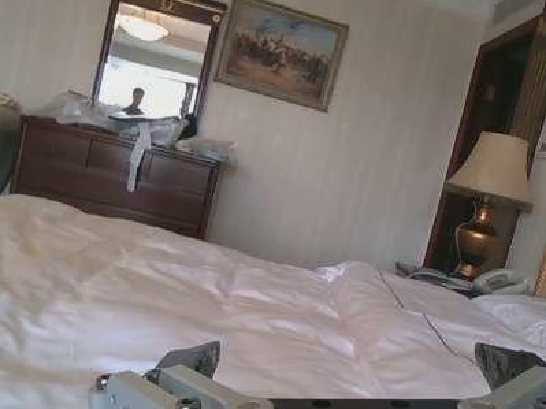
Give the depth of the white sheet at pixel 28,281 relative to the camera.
Roughly 98.9 centimetres from the viewpoint.
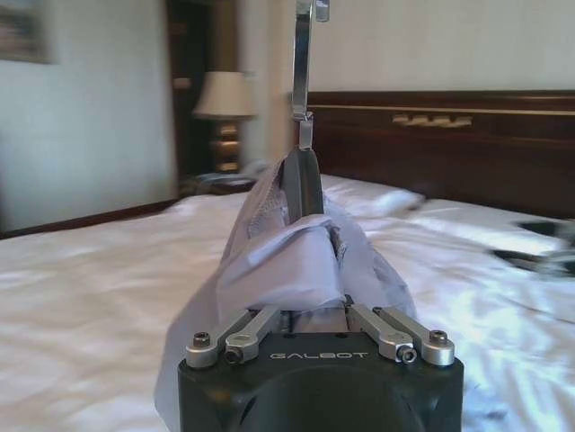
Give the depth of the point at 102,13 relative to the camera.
Roughly 303.1 centimetres from the viewpoint.
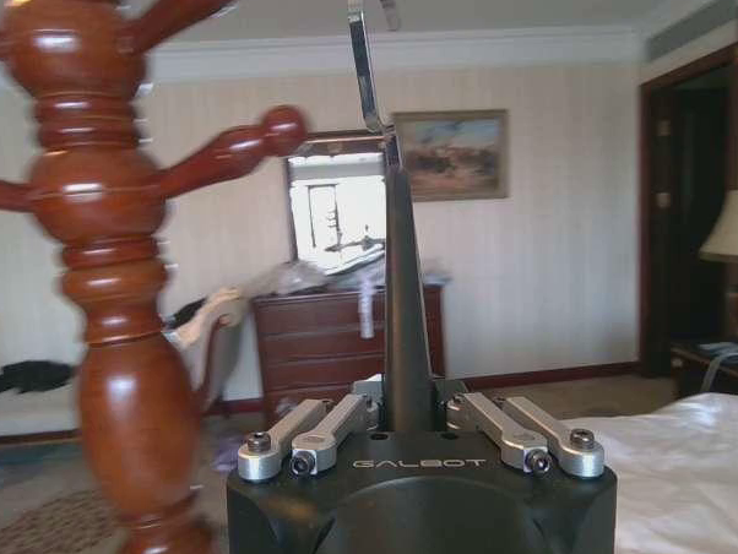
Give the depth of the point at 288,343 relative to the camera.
Roughly 296.2 centimetres from the viewpoint.
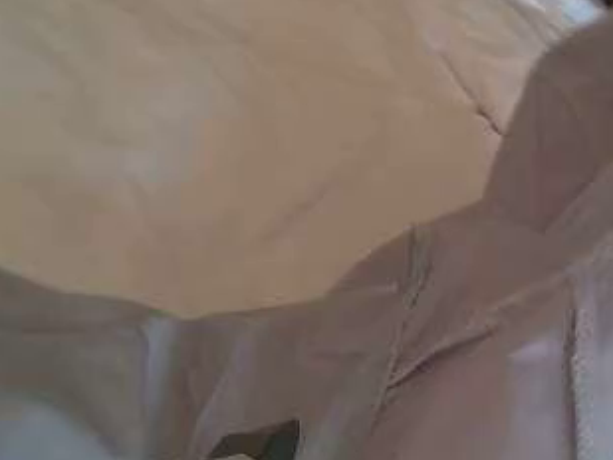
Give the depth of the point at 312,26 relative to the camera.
Roughly 69.7 centimetres from the viewpoint.
